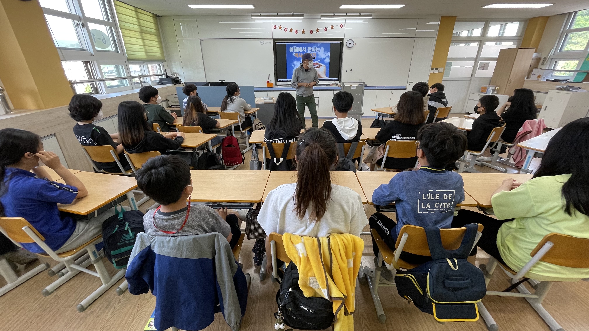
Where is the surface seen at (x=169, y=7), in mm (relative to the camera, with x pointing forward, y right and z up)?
(4715, -2570, 3232)

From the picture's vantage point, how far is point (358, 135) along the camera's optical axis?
2.13 metres

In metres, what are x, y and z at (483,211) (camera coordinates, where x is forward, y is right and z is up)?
(1.46, 1.20, -0.29)

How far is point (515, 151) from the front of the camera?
2.96 meters

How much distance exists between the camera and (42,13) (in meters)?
2.67

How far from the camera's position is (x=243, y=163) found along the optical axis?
360cm

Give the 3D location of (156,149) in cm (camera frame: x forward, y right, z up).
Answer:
(222, -134, 15)

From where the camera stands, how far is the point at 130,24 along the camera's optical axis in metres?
4.53

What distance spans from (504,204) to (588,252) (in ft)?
1.11

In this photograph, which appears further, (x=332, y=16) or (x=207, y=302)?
(x=332, y=16)

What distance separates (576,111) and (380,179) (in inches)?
246

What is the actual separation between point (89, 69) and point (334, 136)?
165 inches

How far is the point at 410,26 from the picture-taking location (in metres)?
5.71

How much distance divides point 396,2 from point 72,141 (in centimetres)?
576

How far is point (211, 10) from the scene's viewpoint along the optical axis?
16.3ft

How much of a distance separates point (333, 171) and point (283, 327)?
3.63 feet

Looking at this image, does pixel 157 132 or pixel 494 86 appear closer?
pixel 157 132

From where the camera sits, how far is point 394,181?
123 centimetres

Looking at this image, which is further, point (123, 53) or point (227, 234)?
point (123, 53)

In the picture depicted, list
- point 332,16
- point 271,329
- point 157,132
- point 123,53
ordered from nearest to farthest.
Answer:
point 271,329
point 157,132
point 123,53
point 332,16

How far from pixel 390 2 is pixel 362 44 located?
4.69 feet

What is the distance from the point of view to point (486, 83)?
6613mm

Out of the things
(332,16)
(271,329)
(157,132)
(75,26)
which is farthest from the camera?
(332,16)
